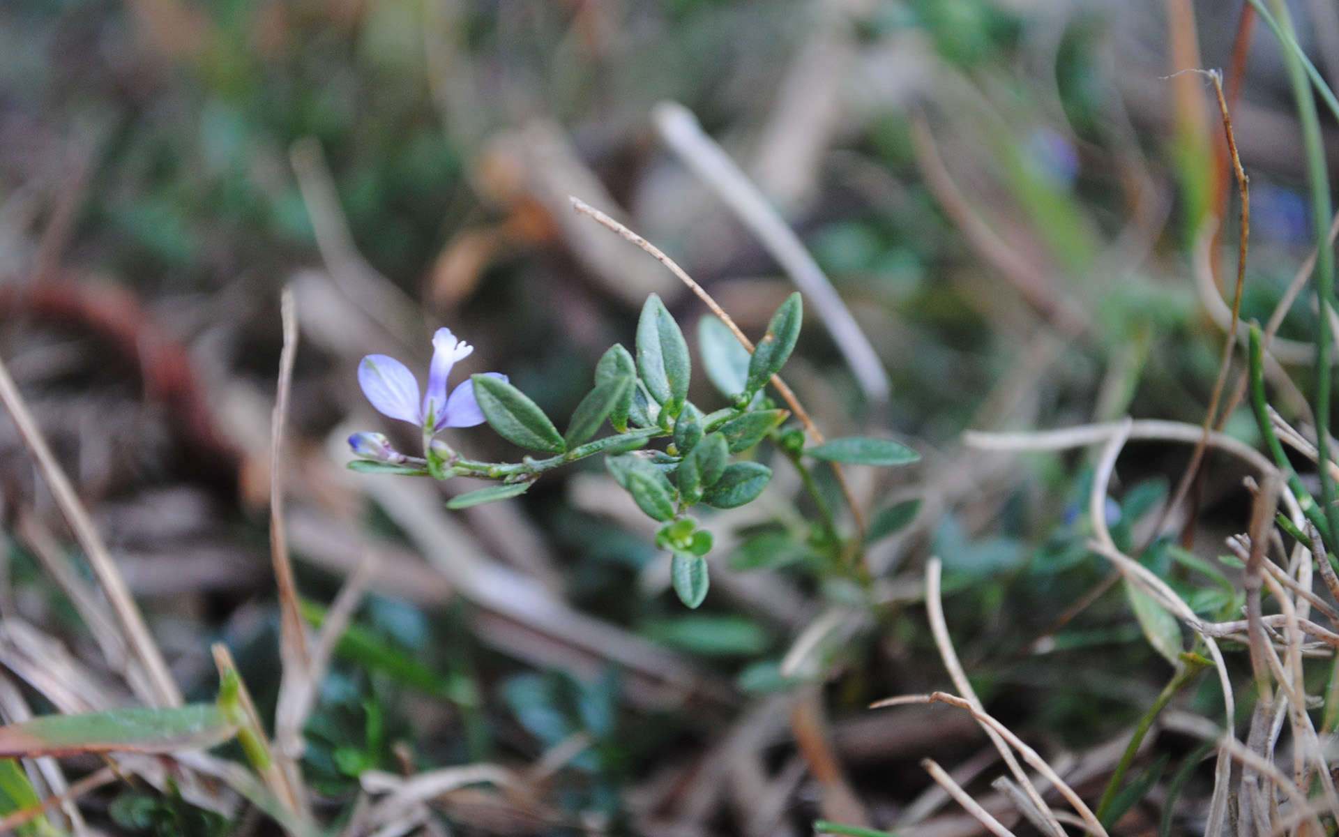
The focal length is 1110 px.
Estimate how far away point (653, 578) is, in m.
0.133
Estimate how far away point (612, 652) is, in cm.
13.1
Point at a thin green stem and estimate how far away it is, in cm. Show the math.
Location: (551, 462)
Endpoints: (449, 476), (669, 433)
Size in pixels = √((669 - 449)² + (476 - 433)²) = 224 px
Actual size ≈ 1.6 cm
Distance = focal length × actual size / size in pixels = 1110 × 1.6 / 224 = 7.9 cm
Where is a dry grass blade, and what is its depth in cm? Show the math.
Location: (734, 331)
Endpoints: (573, 197), (863, 537)
Size in pixels = √((863 - 573)² + (537 - 197)²) = 447 px
Actual size ≈ 3.7 cm
Distance = focal length × actual size / size in pixels = 1110 × 3.7 / 447 = 9.2 cm
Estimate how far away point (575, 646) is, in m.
0.132
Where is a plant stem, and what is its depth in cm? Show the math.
Location: (1273, 438)
Endpoints: (1252, 323), (1327, 540)
Size in pixels = √((1327 - 1252)² + (540 - 323)²) = 230 px
Actual size ≈ 1.9 cm
Distance = focal length × actual size / size in pixels = 1110 × 1.9 / 230 = 9.2 cm
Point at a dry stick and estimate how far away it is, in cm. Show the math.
Location: (282, 557)
Endpoints: (285, 288), (293, 803)
Size in pixels = √((293 - 285)² + (803 - 288)²) = 515 px
Actual size ≈ 4.7 cm
Distance = focal length × actual size / size in pixels = 1110 × 4.7 / 515 = 10.1 cm
